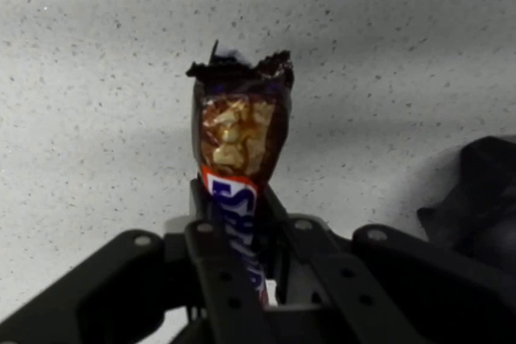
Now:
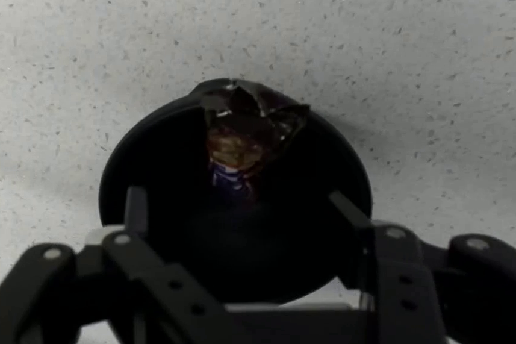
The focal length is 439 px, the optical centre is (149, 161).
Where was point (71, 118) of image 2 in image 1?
[340, 208]
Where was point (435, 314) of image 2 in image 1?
on the gripper
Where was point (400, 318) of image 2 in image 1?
on the gripper
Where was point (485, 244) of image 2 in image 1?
on the gripper
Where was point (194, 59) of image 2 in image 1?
[455, 131]
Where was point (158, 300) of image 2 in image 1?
on the gripper
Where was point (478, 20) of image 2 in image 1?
out of view
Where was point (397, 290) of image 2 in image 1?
on the gripper
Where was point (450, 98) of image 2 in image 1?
out of view
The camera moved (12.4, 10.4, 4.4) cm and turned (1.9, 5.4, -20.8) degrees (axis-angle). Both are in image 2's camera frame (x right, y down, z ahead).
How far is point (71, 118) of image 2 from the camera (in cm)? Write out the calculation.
In image 1: (340, 208)
Lens distortion: small
With the camera's turn undone = (340, 208) rotated by (-1.9, -5.4, 20.8) degrees = (264, 277)
Shift in x = 264 − 71 = 193 px
Pixels from centre = 264 − 149 = 115 px
Depth = (focal length × move right − pixels from centre × move ahead) ÷ shift = (439 × 12.4 − 115 × 4.4) ÷ 193 = (5443.6 − 506) ÷ 193 = 4937.6 ÷ 193 = 25.6 cm
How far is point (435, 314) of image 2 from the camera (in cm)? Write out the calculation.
In image 1: it moves with the camera, so can't triangulate
Depth ≈ 8.3 cm
